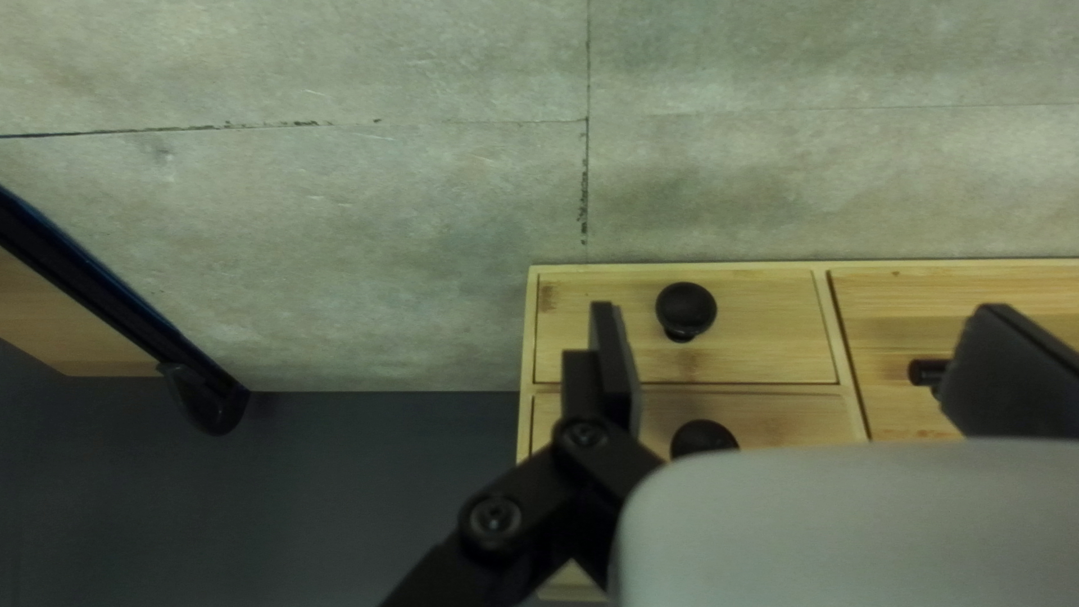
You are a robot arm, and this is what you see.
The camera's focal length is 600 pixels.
Question: Moving the dark knob at (702, 435) which way, left or right, would make it more off-centre in the picture?
[A] left
[B] right
Answer: B

Question: If you swept your eyes down from the top edge of the picture, which of the dark knob at (702, 435) or the round black knob at (683, 302) would you come to first?
[A] the round black knob
[B] the dark knob
Answer: A

